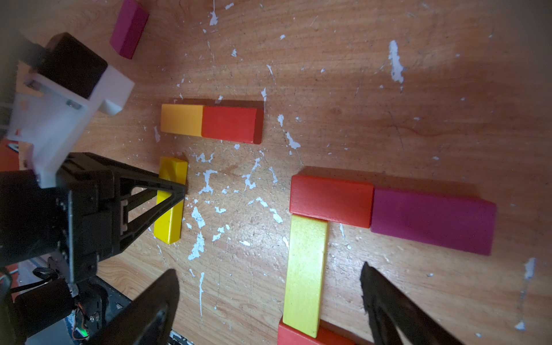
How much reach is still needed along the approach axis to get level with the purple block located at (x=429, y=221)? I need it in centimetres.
Roughly 3.1 cm.

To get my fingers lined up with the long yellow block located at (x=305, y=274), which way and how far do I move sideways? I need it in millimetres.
27 mm to the right or so.

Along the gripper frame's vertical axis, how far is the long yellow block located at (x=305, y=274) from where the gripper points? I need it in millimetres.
Move the gripper 52 mm down.

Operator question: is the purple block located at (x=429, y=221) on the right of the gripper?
yep

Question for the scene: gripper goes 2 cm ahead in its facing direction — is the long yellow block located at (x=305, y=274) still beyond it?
yep

